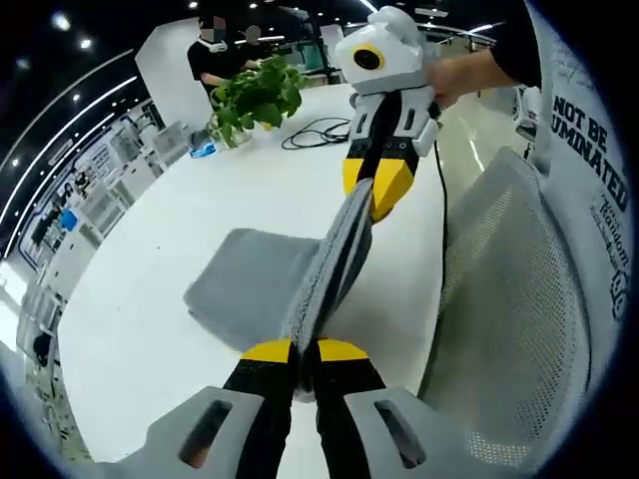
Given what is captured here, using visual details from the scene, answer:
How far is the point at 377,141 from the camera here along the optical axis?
16.9 cm

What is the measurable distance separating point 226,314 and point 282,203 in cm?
24.7

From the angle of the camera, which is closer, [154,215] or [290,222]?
[290,222]

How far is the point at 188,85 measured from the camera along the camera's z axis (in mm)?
1947

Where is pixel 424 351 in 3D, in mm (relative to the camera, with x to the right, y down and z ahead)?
(129, 127, 200)

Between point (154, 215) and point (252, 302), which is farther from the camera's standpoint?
point (154, 215)

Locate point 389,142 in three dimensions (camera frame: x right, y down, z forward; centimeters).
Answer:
(5.9, -8.0, 14.6)

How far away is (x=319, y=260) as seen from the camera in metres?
0.132

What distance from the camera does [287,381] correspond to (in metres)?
0.067

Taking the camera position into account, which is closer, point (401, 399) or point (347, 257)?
point (401, 399)

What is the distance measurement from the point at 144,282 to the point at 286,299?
371 millimetres

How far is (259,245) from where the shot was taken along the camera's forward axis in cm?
36.0

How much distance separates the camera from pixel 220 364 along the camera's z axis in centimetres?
23.6

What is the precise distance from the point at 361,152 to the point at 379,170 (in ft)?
0.108

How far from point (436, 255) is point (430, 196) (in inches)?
5.59

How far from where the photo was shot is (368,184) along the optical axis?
153 mm

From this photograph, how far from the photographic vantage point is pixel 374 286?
27.1cm
